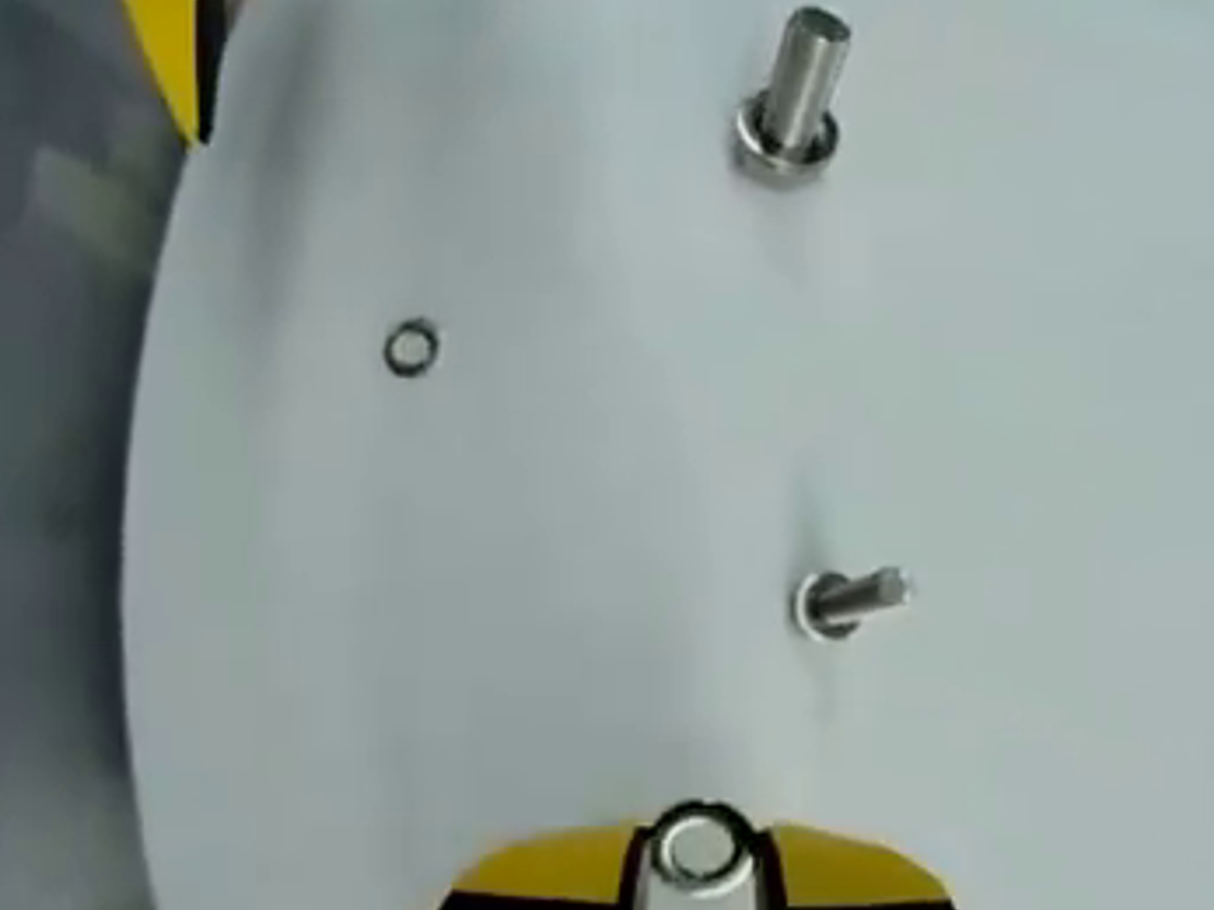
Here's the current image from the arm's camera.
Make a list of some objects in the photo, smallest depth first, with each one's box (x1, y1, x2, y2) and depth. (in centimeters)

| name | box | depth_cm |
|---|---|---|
| metal bolt | [794, 567, 913, 640] | 20.0 |
| metal bolt | [735, 7, 850, 186] | 22.2 |

